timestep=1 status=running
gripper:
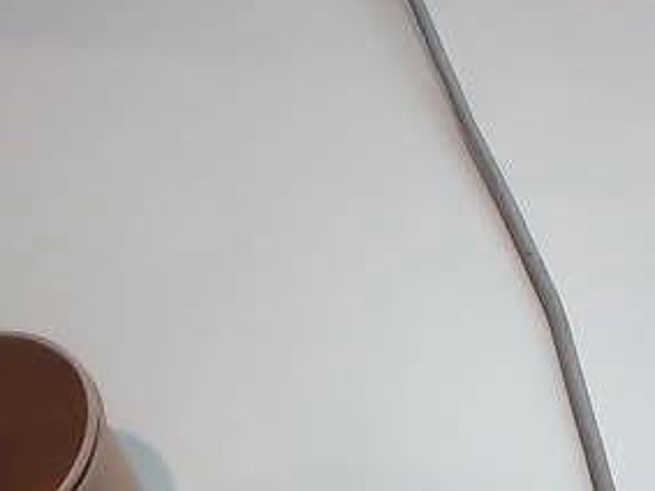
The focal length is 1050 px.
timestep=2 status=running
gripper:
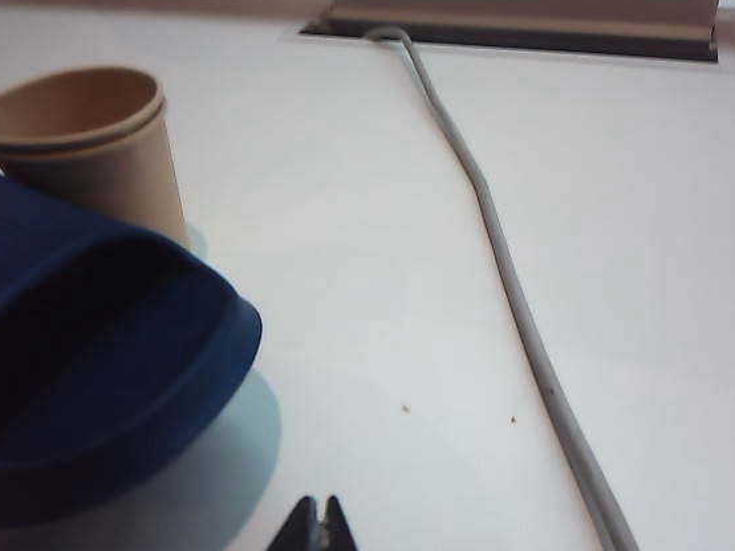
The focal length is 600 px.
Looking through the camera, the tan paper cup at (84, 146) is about 8.9 in away.
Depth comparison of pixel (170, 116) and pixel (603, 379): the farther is pixel (170, 116).
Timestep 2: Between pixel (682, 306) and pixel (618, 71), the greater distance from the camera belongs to pixel (618, 71).
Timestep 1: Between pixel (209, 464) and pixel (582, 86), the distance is 9.8 in.
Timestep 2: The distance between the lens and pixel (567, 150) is 15.4 in.
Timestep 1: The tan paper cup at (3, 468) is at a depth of 14.5 in.
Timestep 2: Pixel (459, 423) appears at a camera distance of 9.3 in.
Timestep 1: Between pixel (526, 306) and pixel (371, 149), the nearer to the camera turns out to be pixel (526, 306).
